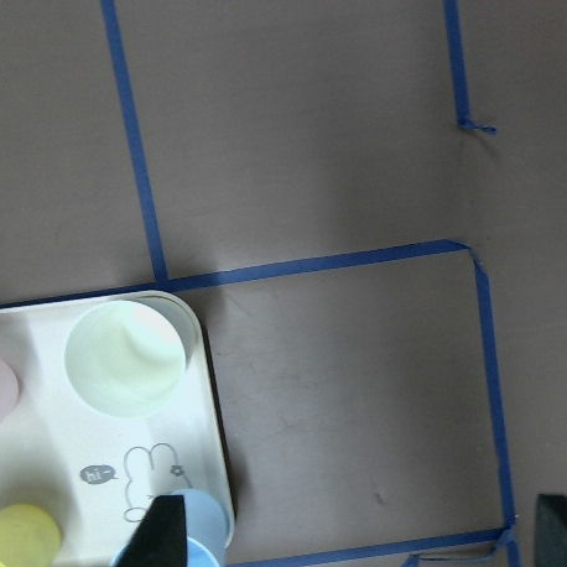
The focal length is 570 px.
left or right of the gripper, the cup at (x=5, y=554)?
Left for the cup at (x=5, y=554).
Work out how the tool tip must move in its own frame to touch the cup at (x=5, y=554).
Move the gripper 0.227 meters to the left, 0.139 meters down and 0.210 meters forward.
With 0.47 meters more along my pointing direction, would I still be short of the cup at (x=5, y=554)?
no
